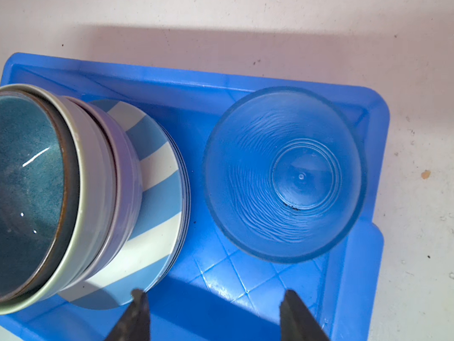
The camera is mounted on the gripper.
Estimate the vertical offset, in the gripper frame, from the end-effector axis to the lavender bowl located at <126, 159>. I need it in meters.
The gripper's vertical error to the lavender bowl located at <126, 159>, expressed in its own frame, is 0.027 m down.
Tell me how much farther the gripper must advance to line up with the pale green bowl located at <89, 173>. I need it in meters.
Close to 0.098 m.
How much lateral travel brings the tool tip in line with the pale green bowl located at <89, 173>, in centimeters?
About 8.1 cm to the left, I think.
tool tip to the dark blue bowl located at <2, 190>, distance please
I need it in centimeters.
I'd put it at 25.2 cm.
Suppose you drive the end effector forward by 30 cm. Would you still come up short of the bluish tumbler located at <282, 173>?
no
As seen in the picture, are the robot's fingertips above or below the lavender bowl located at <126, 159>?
The robot's fingertips appear below the lavender bowl located at <126, 159> in the picture.
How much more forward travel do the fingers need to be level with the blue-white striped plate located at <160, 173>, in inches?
Roughly 7.0 in ahead of the tips.
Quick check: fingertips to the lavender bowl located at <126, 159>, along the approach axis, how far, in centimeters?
I'd say 14.2 cm.
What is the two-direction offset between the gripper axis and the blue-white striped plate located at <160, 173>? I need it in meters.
Go 0.051 m to the left and 0.062 m down.
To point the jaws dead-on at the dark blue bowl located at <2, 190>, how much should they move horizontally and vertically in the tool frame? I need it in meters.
The alignment correction needed for the dark blue bowl located at <2, 190> in the gripper frame is 0.191 m to the left and 0.063 m down.
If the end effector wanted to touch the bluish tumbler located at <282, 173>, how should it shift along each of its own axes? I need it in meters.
Using the gripper's own axes, the move from the fingertips to the bluish tumbler located at <282, 173> is 0.068 m to the right, 0.061 m down and 0.173 m forward.
